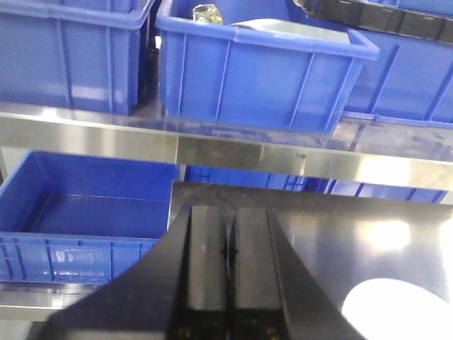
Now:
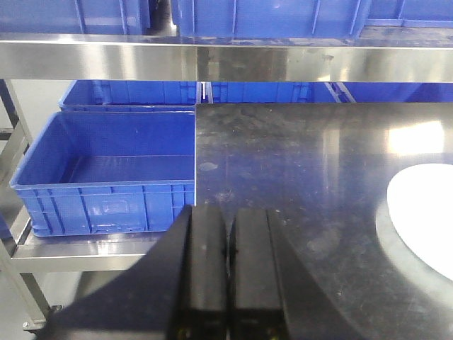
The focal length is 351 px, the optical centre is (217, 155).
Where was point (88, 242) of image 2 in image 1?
[48, 291]
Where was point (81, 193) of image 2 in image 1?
[47, 244]
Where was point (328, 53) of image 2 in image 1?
[301, 152]
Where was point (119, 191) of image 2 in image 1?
[87, 245]
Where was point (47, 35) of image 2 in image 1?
[31, 108]
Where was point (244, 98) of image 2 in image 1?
hidden
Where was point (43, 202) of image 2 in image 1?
[7, 249]
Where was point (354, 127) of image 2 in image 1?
[320, 224]
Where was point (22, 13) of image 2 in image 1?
[9, 83]
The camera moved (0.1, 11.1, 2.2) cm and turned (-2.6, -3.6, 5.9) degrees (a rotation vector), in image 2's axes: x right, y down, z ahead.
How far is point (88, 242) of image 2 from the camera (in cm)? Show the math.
In image 1: (48, 291)
Lens distortion: small
With the camera's turn undone = (48, 291) rotated by (2.6, 3.6, -5.9) degrees = (90, 284)
Shift in y = 284 − 242 = 42 px
Pixels from centre = 284 − 155 = 129 px
Depth = (focal length × move down − pixels from centre × move ahead) / shift = (351 × 11.1 − 129 × 2.2) / 42 = (3896.1 − 283.8) / 42 = 3612.3 / 42 = 86.0 cm
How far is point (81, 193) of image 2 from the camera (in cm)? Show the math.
In image 1: (47, 244)
Lens distortion: small
With the camera's turn undone = (47, 244) rotated by (2.6, 3.6, -5.9) degrees = (84, 240)
Shift in y = 240 − 193 = 47 px
Pixels from centre = 240 − 155 = 85 px
Depth = (focal length × move down − pixels from centre × move ahead) / shift = (351 × 11.1 − 85 × 2.2) / 47 = (3896.1 − 187) / 47 = 3709.1 / 47 = 78.9 cm
